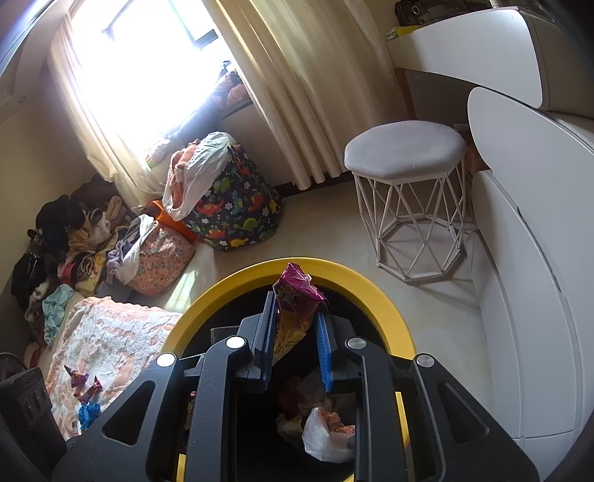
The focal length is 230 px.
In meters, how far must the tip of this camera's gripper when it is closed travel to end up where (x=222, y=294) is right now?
0.16

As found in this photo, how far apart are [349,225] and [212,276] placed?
2.587 ft

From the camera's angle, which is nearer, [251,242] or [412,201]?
[412,201]

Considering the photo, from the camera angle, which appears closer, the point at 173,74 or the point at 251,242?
the point at 251,242

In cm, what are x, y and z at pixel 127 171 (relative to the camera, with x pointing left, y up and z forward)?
(124.3, 52.9, 128.8)

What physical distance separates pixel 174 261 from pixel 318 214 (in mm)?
969

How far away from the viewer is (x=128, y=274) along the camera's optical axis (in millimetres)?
1112

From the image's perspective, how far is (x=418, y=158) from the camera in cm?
43.4

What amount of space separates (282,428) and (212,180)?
963 millimetres

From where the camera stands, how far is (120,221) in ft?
4.74

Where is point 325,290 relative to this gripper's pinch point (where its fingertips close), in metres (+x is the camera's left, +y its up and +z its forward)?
(-0.029, -0.011, 0.096)

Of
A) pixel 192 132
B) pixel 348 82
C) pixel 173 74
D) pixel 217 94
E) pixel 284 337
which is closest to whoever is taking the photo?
pixel 284 337

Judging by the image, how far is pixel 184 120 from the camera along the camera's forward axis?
3.846ft

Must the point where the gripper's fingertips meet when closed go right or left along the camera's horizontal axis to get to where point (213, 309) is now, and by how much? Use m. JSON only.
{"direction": "left", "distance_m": 0.101}

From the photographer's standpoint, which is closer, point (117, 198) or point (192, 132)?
point (192, 132)

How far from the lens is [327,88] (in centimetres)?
86.5

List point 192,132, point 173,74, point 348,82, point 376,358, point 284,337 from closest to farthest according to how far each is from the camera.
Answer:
point 376,358 → point 284,337 → point 348,82 → point 192,132 → point 173,74

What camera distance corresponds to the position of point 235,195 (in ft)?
3.43

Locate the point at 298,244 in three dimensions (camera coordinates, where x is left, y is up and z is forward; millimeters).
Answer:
(-12, -7, 1104)

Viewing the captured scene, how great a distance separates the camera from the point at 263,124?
110.5cm

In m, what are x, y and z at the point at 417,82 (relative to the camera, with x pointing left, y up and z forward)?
(-0.564, 0.746, 0.749)

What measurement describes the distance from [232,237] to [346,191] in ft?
2.20

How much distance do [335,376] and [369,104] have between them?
106.4cm

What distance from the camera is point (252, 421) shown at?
0.27 meters

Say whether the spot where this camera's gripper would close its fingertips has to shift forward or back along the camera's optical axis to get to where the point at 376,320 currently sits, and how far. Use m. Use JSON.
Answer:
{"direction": "forward", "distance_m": 0.036}

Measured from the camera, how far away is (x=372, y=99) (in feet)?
2.70

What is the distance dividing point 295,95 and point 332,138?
27.9 cm
